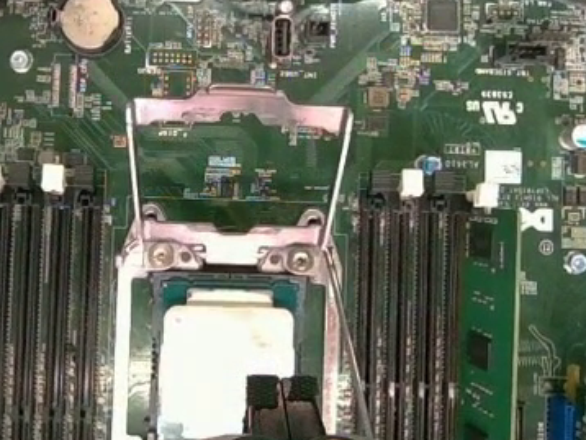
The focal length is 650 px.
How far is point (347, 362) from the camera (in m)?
0.219
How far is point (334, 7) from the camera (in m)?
0.228
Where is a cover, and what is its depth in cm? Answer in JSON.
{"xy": [239, 110], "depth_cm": 22.3}
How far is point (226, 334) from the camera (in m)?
0.212
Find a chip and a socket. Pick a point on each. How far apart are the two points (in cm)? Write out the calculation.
Chip: pixel (216, 362), depth ~ 21.1 cm
Socket: pixel (216, 255), depth ~ 21.6 cm
Difference in the image plane ~ 3.4 cm
Depth difference = 21.6 - 21.1 = 0.5 cm
Total distance = sqrt(difference in the image plane**2 + depth difference**2) = sqrt(3.4**2 + 0.5**2) = 3.4 cm
